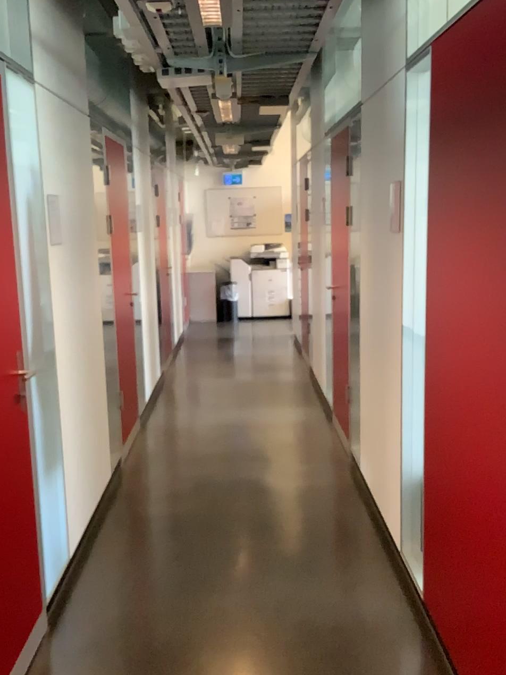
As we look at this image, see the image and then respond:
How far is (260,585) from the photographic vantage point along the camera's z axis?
365cm

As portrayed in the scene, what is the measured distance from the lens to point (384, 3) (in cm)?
399

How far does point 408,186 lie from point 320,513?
72.8 inches

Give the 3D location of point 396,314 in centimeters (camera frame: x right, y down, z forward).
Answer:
(63, -10, 378)

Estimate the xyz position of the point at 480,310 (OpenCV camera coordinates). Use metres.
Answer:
(0.66, -0.08, 2.51)

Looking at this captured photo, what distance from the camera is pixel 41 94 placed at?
359 centimetres

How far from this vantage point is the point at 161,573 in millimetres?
3794

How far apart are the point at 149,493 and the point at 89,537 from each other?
69 centimetres

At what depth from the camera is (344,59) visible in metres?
5.03

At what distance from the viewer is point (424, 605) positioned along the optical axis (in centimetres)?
336

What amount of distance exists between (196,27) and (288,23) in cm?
35

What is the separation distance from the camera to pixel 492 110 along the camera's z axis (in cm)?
234

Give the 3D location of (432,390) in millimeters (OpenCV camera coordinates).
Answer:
(608, 180, 2916)

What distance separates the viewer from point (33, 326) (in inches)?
135

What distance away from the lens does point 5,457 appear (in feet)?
9.39
